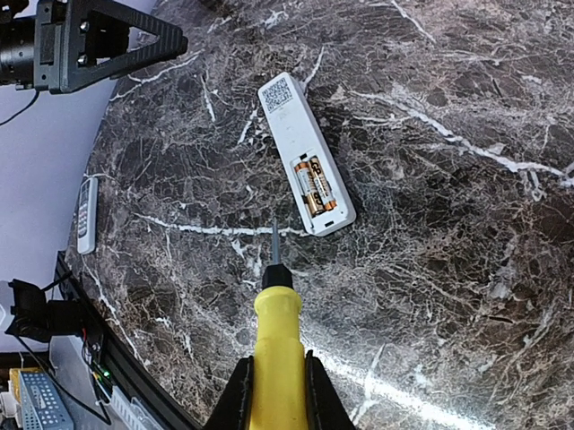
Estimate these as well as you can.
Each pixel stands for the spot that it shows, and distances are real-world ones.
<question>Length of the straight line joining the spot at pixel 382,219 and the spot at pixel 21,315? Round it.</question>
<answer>I'd say 0.49 metres.</answer>
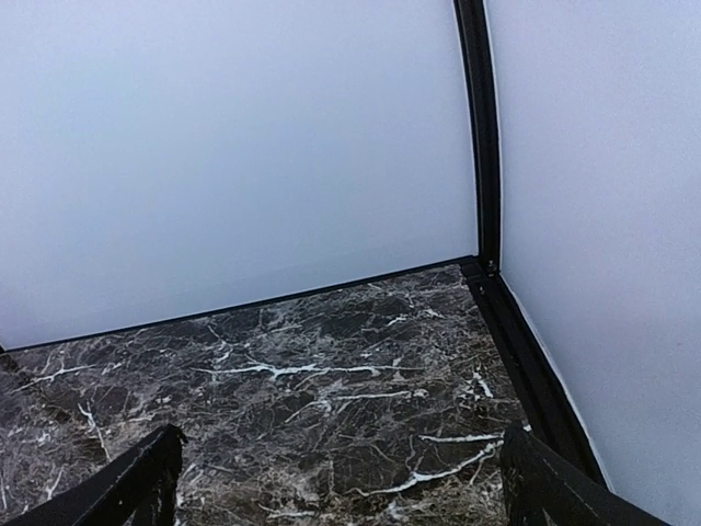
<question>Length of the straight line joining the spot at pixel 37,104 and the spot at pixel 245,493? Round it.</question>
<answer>I'd say 0.62 metres.</answer>
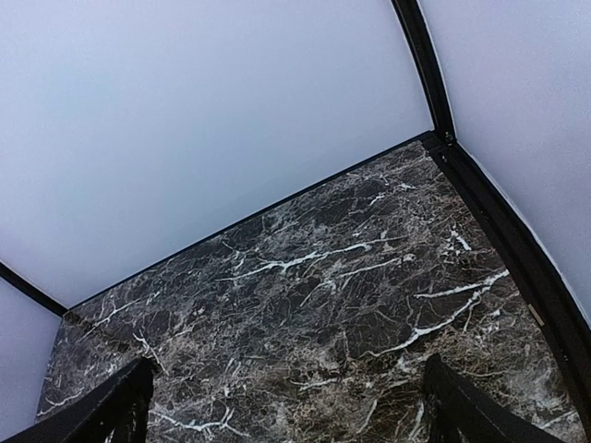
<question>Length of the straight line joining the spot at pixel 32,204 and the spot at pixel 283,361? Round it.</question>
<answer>I'd say 0.66 metres.</answer>
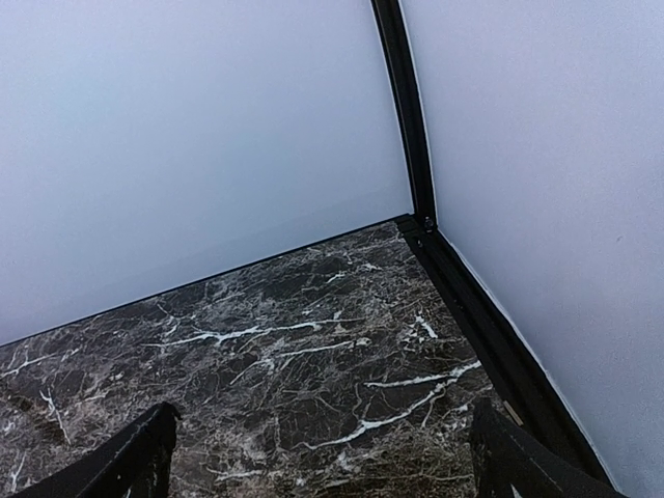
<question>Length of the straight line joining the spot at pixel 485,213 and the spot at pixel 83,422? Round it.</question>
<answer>I'd say 0.59 metres.</answer>
